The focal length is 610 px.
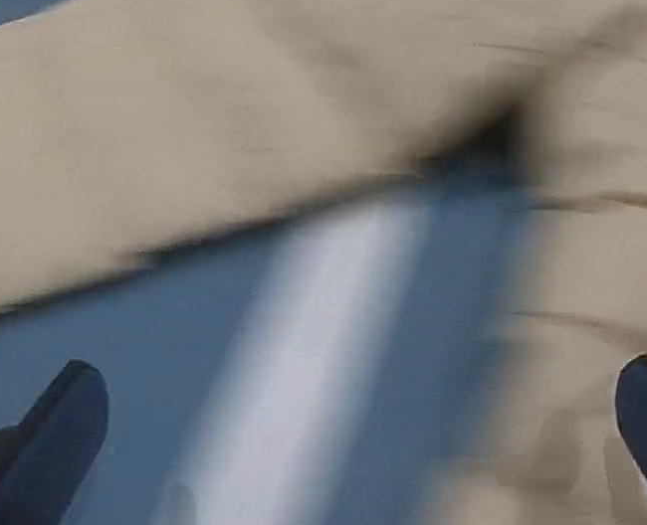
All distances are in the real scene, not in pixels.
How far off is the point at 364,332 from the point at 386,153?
0.185 feet

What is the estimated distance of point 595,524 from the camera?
0.12 meters

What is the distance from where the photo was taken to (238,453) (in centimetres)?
15.4

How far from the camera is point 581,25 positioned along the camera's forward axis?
19.6 centimetres

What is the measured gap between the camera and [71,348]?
17.1 centimetres

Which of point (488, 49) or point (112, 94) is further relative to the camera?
point (112, 94)

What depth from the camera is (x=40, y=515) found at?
0.266 ft

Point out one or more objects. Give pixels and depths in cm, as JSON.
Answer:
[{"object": "striped blue bedsheet", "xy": [268, 302], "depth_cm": 17.8}]

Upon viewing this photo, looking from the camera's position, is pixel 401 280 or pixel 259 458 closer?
pixel 259 458

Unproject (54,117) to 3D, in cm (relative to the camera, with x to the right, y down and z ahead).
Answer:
(-10.2, -5.2, 20.9)

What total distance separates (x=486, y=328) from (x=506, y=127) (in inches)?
3.33

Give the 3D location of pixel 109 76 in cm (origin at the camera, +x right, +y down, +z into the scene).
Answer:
(-8.4, -7.1, 22.1)

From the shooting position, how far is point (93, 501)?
14.6cm

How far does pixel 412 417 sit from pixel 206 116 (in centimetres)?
12.0

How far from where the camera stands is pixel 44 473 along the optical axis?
8.4 cm

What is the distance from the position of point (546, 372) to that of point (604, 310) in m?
0.02

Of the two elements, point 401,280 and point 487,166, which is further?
point 487,166

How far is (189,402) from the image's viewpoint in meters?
0.16
